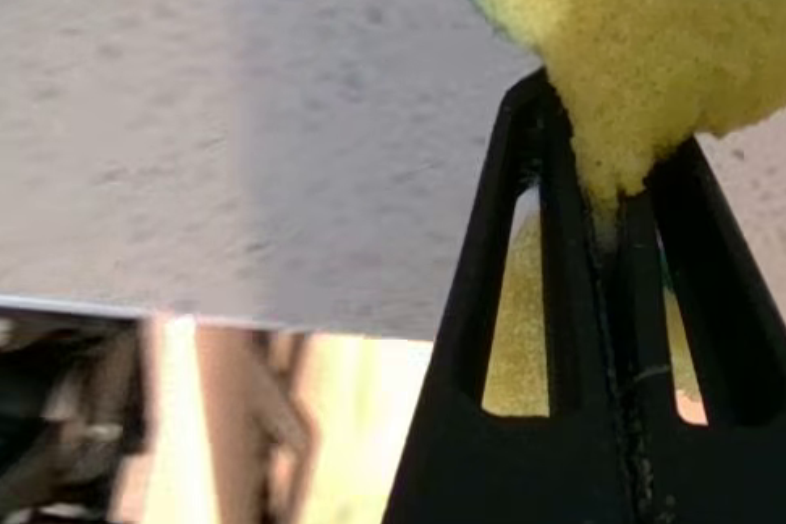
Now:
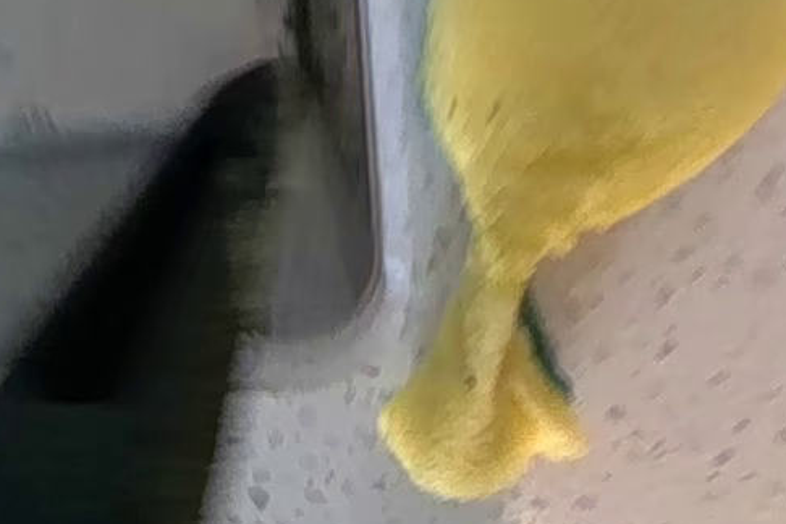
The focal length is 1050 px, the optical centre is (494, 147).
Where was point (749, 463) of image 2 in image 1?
hidden
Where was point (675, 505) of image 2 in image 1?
hidden
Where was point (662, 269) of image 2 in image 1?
out of view
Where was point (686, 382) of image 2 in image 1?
hidden
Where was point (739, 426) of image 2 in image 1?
hidden
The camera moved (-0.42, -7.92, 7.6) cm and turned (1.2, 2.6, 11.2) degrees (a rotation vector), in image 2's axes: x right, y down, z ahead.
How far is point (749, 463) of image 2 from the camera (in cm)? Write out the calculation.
In image 1: hidden, so can't triangulate
Depth ≈ 19.3 cm
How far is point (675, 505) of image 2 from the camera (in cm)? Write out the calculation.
In image 1: hidden, so can't triangulate
Depth ≈ 19.1 cm
